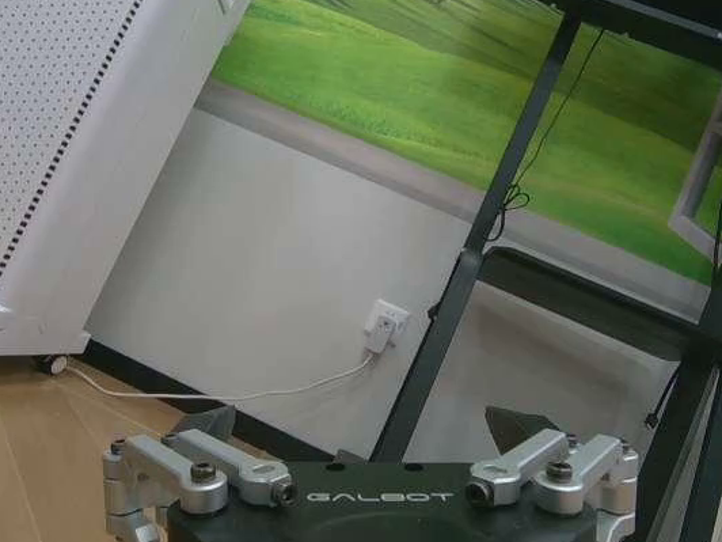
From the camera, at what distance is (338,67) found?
1.336 m

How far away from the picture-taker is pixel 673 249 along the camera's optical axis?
127.3cm

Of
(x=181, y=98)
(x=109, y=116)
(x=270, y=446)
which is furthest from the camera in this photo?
(x=270, y=446)

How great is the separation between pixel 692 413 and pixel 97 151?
1.216 metres

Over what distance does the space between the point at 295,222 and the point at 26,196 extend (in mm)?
607

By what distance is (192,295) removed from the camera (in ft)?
4.126

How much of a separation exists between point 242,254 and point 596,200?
2.797 ft

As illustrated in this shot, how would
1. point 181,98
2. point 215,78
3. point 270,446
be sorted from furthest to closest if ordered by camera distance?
point 215,78, point 270,446, point 181,98

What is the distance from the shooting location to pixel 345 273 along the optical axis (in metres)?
1.265

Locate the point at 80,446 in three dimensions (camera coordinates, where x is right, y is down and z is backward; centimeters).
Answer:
(-42.5, 26.6, -77.0)

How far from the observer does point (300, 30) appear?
1.350 m

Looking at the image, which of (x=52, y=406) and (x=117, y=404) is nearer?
(x=52, y=406)

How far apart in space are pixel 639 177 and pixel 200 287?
108.0cm

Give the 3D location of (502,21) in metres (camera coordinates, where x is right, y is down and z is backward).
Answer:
(0.348, -0.616, -1.352)

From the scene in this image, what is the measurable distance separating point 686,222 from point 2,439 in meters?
1.424

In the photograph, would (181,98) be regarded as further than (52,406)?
Yes

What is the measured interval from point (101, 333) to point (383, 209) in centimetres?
74.3

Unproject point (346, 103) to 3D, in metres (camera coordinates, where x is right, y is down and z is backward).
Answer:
(-0.037, -0.409, -1.323)

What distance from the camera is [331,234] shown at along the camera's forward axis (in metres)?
1.278

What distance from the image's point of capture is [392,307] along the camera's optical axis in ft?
4.100

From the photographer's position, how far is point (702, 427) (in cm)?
111.6

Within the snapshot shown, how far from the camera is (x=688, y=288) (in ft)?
4.134

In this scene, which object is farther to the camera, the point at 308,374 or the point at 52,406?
the point at 308,374
